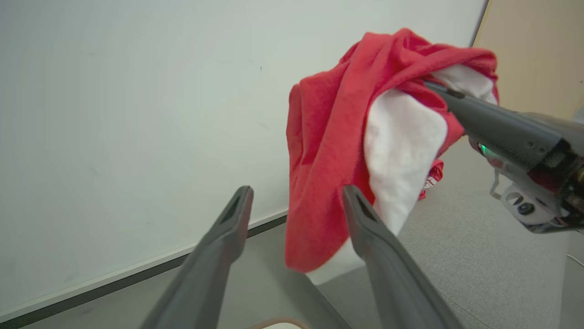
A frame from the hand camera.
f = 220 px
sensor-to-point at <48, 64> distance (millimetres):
369
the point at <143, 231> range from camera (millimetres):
597
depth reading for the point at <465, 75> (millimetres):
118
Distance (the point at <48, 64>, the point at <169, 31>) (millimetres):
224
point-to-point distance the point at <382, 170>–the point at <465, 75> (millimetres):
74
